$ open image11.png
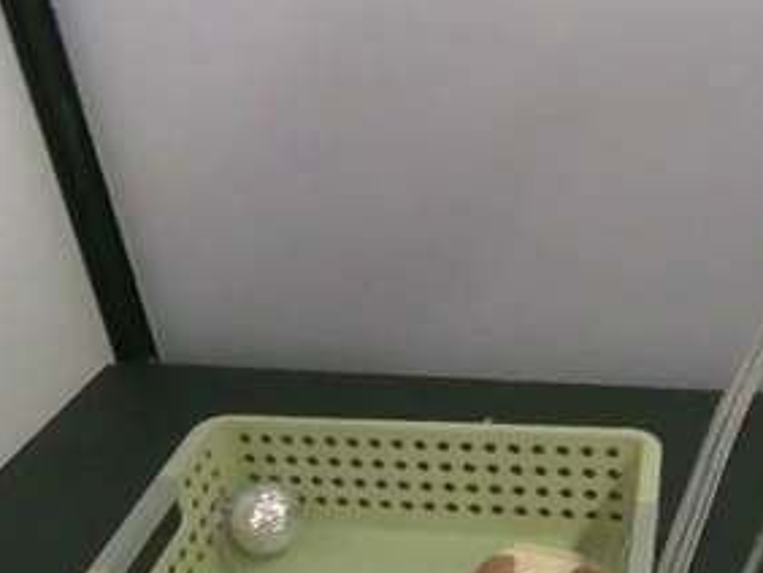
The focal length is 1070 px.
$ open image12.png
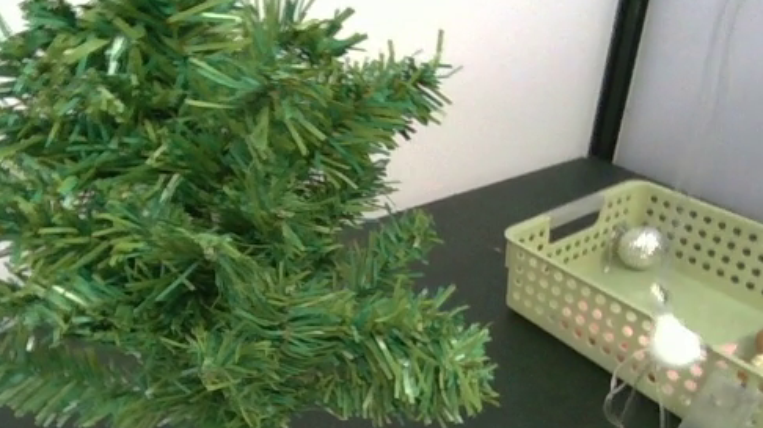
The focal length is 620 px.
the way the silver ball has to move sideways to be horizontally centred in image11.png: right.
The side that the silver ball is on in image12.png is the right.
